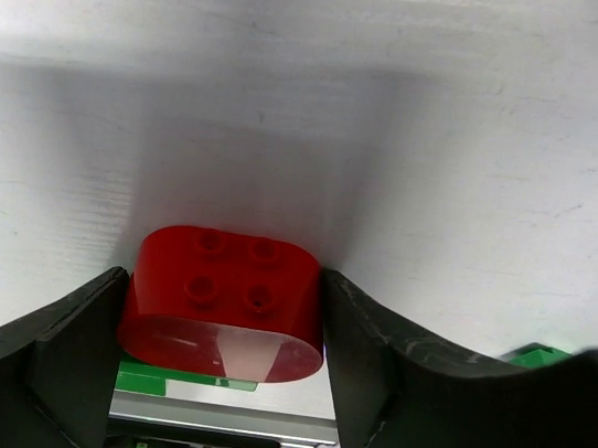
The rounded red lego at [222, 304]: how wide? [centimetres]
6 centimeters.
